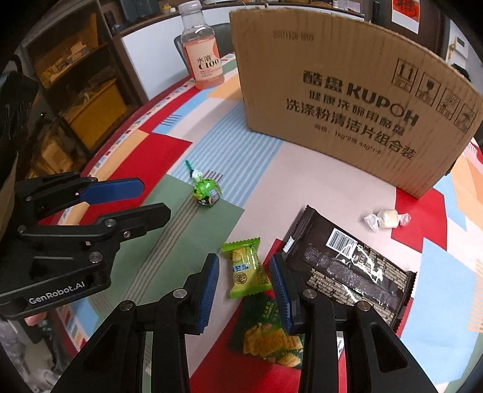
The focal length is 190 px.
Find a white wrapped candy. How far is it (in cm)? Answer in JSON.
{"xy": [388, 219], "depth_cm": 13.5}
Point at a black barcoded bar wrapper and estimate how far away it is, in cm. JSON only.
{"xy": [347, 269], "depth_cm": 11.8}
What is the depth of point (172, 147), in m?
0.230
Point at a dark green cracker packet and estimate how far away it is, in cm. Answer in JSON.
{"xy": [272, 339], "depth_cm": 10.6}
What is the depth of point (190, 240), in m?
0.163
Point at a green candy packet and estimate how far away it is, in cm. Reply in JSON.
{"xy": [247, 269], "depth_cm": 13.1}
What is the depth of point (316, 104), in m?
0.139
